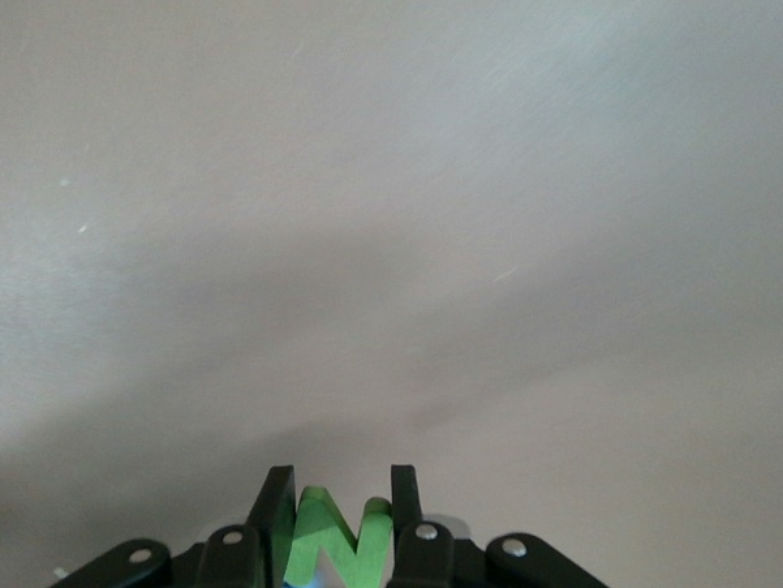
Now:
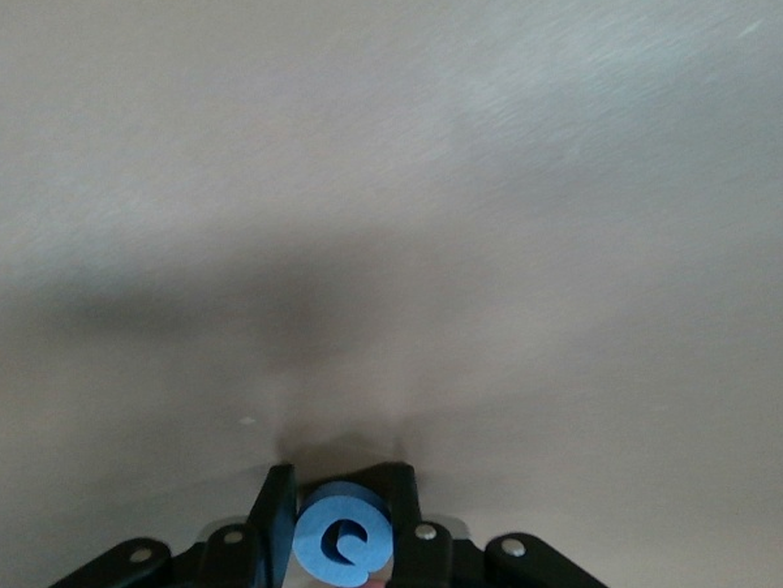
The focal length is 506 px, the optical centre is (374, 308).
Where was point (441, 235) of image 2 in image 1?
[351, 398]
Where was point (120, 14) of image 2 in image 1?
[143, 296]
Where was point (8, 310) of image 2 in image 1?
[88, 469]
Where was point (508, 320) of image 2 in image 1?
[400, 441]
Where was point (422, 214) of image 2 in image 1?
[339, 388]
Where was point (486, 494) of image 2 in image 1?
hidden
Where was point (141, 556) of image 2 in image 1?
on the gripper
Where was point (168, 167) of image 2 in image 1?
[181, 377]
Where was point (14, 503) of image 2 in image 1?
hidden
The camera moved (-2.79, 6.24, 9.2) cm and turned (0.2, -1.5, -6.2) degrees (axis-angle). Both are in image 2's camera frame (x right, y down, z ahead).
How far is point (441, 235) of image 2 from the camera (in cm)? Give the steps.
Match in image 1: (351, 398)
Lens distortion: small
With the camera's turn undone = (351, 398) rotated by (-0.2, 1.5, 6.2) degrees = (355, 397)
Shift in y = 397 - 235 = 162 px
Pixels from centre = 397 - 308 = 89 px
Depth = (focal length * move down - pixels from centre * move ahead) / shift = (506 * 6.24 - 89 * 9.2) / 162 = (3157.44 - 818.8) / 162 = 2338.64 / 162 = 14.4 cm
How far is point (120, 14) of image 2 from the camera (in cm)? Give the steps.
Match in image 1: (143, 296)
Lens distortion: small
With the camera's turn undone = (143, 296) rotated by (-0.2, 1.5, 6.2) degrees = (161, 274)
Shift in y = 274 - 14 = 260 px
Pixels from centre = 274 - 308 = -34 px
Depth = (focal length * move down - pixels from centre * move ahead) / shift = (506 * 6.24 - (-34) * 9.2) / 260 = (3157.44 - (-312.8)) / 260 = 3470.24 / 260 = 13.3 cm
